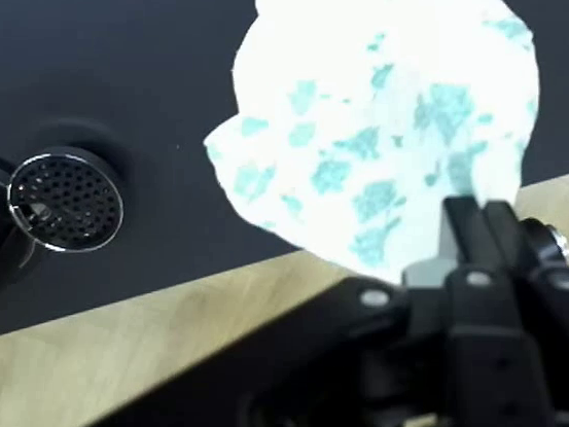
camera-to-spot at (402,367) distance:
0.124m.
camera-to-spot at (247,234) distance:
0.659m.
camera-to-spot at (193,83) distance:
0.590m.
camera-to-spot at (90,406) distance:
1.978m.
